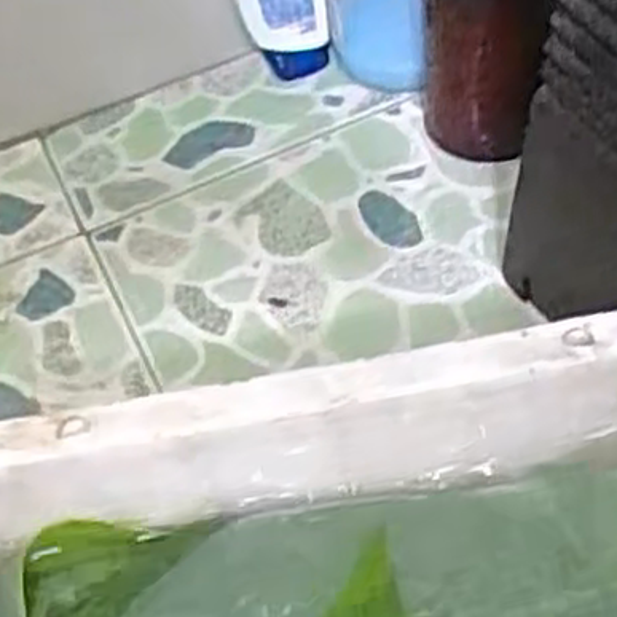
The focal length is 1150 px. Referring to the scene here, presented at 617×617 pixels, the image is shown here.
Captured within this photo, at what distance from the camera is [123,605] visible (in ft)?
1.520

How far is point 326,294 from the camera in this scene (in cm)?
61.9

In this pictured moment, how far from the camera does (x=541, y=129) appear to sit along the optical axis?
519 millimetres

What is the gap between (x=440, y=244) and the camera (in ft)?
2.064

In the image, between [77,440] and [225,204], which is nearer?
[77,440]

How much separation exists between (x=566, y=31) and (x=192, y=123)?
284mm

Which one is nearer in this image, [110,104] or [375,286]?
[375,286]

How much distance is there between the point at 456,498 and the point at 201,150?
11.98 inches

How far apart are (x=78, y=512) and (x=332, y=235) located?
0.246 meters

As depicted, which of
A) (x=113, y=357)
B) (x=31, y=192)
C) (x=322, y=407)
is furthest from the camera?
(x=31, y=192)

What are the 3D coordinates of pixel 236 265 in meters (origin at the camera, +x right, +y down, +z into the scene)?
(-0.039, -0.024, 0.634)

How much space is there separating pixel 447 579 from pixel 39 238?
1.092 feet

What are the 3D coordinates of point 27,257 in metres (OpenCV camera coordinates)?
(-0.157, -0.028, 0.653)

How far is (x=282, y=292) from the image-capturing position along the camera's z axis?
62.2 centimetres

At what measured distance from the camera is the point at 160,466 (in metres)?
0.447

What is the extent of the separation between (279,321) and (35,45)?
0.702ft

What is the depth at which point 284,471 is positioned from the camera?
45.8 cm

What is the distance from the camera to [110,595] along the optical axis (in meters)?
0.466

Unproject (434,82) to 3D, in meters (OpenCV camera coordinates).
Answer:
(0.073, -0.132, 0.670)

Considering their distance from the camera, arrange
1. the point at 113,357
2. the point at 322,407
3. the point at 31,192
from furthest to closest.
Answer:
the point at 31,192
the point at 113,357
the point at 322,407

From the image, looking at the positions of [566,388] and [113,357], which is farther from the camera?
[113,357]

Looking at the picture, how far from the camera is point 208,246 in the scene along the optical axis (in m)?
0.645

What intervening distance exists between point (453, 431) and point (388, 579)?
64mm
